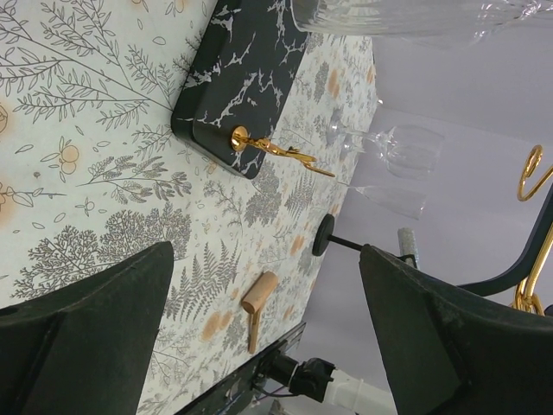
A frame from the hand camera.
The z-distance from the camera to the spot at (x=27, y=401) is sixty-four millimetres.
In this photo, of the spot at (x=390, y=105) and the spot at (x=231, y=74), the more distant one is the spot at (x=390, y=105).
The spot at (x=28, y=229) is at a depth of one hundred seventy-nine millimetres.
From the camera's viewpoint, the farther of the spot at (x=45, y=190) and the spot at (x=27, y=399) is the spot at (x=45, y=190).
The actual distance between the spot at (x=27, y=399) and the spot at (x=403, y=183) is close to one thousand ninety-one millimetres.
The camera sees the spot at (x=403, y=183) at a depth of one thousand forty-six millimetres.
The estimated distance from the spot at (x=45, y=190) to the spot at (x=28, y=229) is twenty-three millimetres.
